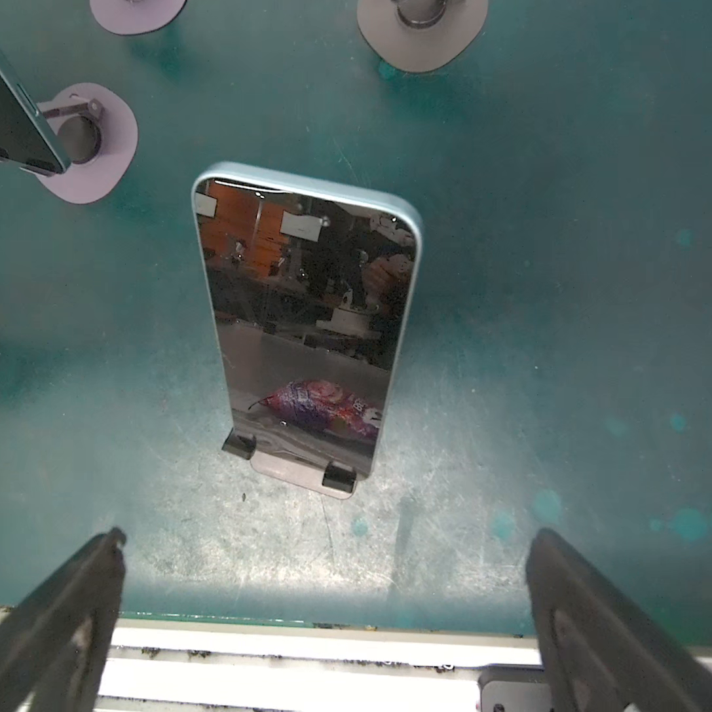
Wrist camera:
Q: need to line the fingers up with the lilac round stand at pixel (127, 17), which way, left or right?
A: left
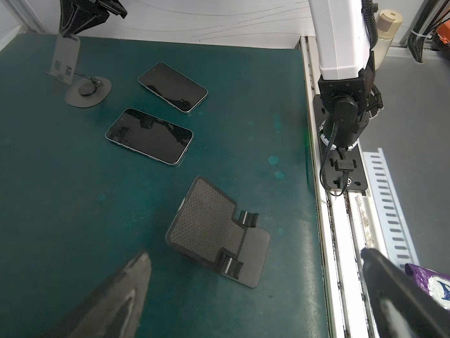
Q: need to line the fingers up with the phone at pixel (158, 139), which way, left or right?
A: left
